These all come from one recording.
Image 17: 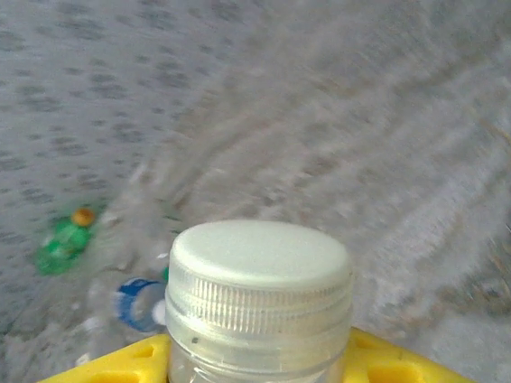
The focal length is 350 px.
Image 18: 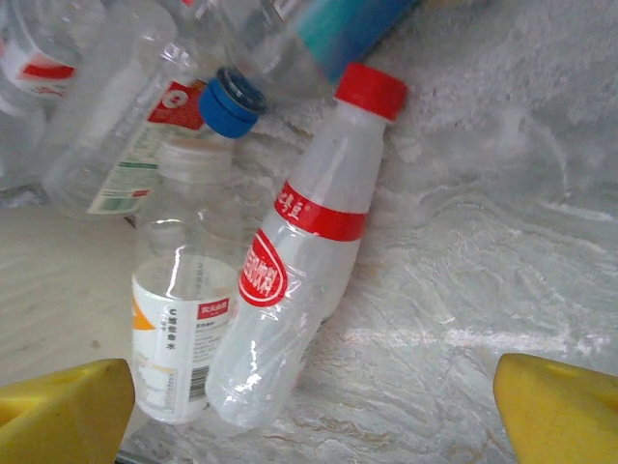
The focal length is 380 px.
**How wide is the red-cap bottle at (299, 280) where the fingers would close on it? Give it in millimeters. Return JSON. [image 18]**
{"estimate_mm": 51}

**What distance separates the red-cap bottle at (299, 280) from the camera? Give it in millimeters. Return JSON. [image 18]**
{"estimate_mm": 181}

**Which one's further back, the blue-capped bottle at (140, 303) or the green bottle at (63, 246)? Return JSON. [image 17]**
{"estimate": "green bottle"}

